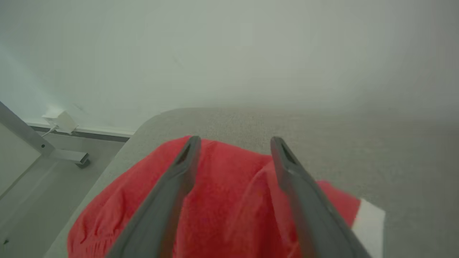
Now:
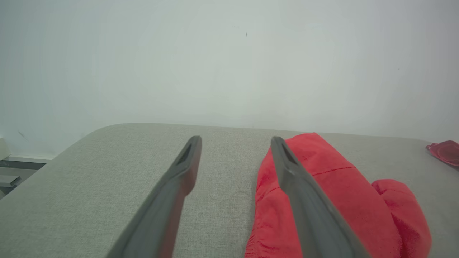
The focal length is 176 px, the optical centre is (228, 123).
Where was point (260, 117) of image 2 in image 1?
[383, 103]
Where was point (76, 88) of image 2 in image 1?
[120, 60]
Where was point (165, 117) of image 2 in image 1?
[232, 97]
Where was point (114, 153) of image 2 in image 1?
hidden
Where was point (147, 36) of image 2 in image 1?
out of view
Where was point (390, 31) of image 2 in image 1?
out of view
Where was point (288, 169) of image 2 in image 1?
on the gripper
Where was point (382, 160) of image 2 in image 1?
out of view
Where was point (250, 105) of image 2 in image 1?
[372, 84]
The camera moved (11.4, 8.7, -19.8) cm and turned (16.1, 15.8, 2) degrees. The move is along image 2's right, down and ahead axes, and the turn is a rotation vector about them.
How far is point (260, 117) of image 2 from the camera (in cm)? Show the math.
Same point in image 1: (383, 103)
Lens distortion: too large to triangulate
Depth by eye ≈ 66.5 cm
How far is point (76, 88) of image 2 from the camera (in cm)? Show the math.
Same point in image 1: (120, 60)
Lens distortion: too large to triangulate
Depth by eye ≈ 60.2 cm
